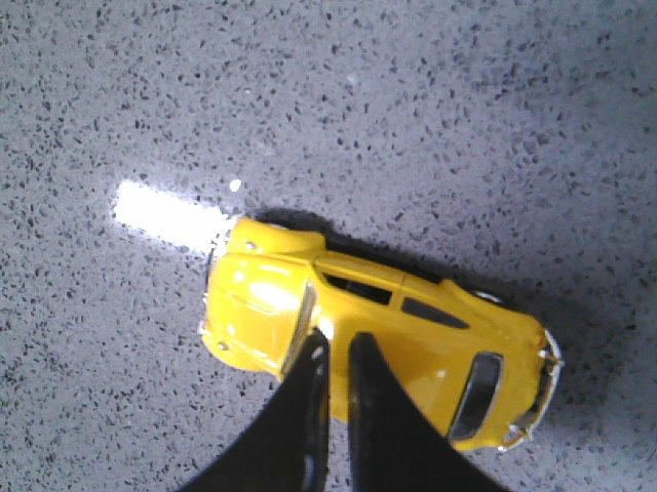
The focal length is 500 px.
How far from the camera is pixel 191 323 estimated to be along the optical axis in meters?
0.181

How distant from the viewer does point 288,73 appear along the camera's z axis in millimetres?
165

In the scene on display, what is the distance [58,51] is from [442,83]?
0.444 ft

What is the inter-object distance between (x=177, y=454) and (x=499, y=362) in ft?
0.409

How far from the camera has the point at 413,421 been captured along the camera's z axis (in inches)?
3.10

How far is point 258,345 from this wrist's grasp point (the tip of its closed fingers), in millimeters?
35

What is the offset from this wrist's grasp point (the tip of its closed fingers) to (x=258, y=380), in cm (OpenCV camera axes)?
(-2.7, 2.0, 6.1)

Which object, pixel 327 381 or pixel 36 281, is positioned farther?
pixel 36 281

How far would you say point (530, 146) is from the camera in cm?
15.3

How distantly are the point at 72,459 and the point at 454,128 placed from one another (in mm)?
188

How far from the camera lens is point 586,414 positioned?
0.158 metres

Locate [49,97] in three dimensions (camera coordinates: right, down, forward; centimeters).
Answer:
(-10.2, -5.0, 18.3)

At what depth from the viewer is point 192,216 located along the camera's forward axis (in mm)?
177

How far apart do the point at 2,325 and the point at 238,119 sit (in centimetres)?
12.4

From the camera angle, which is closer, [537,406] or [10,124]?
[537,406]

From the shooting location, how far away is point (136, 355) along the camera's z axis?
0.187 m

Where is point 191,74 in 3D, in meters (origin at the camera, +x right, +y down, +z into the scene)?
(-0.048, -0.055, 0.172)

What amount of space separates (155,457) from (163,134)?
11.9 centimetres

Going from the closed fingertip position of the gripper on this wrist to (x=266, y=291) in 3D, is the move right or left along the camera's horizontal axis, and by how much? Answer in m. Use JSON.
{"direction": "left", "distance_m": 0.019}

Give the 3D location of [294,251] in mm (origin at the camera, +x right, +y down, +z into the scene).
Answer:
(-11, 5, 148)

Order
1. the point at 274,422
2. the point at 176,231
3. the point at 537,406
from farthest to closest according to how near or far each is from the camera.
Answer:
1. the point at 176,231
2. the point at 537,406
3. the point at 274,422

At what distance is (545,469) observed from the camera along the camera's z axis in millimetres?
162

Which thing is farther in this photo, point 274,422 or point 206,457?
point 206,457

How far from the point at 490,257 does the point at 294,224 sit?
65mm

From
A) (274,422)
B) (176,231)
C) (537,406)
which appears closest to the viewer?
(274,422)

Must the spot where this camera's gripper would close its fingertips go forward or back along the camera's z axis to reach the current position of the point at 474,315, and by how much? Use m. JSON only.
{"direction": "forward", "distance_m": 0.021}

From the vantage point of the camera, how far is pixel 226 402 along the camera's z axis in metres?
0.181
